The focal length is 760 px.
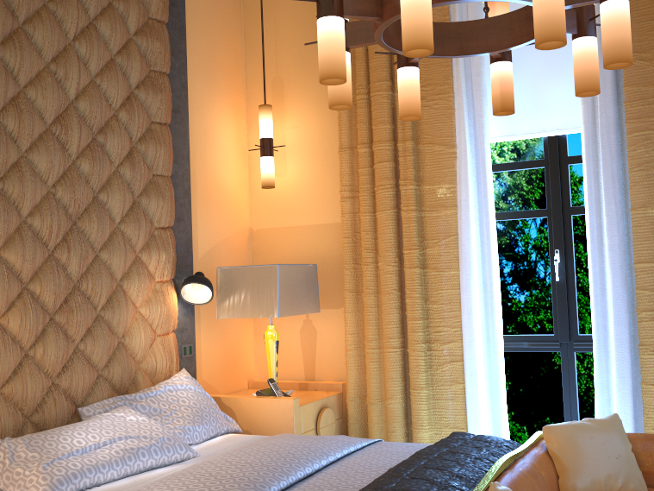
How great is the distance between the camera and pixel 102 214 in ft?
12.5

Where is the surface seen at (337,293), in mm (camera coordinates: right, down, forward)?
(67, 307, 4869)

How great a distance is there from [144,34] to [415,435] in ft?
8.86

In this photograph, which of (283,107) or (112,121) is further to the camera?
(283,107)

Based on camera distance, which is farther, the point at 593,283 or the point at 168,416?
the point at 593,283

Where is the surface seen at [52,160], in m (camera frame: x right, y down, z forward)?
(-1.27, -0.39, 3.55)

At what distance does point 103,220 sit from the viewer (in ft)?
12.5

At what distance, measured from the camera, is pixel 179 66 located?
14.8ft

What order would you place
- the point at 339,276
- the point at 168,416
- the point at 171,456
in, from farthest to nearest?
the point at 339,276 > the point at 168,416 > the point at 171,456

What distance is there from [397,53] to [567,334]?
2.22m

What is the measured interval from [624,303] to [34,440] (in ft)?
9.46

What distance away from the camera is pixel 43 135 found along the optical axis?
140 inches

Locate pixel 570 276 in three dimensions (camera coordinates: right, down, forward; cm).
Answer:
(143, 18, 445)

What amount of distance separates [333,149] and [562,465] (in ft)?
8.26

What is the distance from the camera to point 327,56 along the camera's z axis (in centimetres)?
237

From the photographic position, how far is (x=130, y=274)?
4.00m

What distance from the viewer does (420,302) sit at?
440 centimetres

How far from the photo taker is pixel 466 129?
14.3 feet

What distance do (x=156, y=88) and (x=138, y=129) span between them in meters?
0.29

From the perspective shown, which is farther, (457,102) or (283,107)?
(283,107)

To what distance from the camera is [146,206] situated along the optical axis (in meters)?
4.14

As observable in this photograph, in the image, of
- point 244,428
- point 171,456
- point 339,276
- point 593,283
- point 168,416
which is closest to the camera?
point 171,456

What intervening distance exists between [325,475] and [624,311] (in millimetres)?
1869
